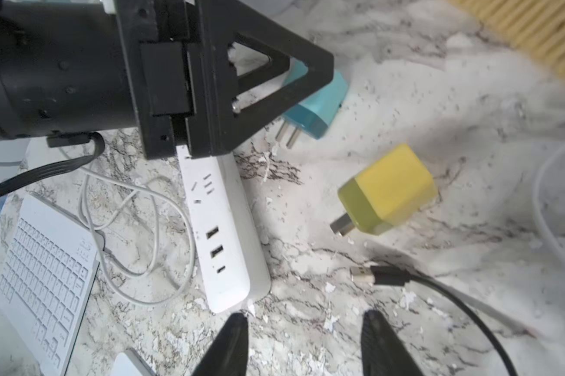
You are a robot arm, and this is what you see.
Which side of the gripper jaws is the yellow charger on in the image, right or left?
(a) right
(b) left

a

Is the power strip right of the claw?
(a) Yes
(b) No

b

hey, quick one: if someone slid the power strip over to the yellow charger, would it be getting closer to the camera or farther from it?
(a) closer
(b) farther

a

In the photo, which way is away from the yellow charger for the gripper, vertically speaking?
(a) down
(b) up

a

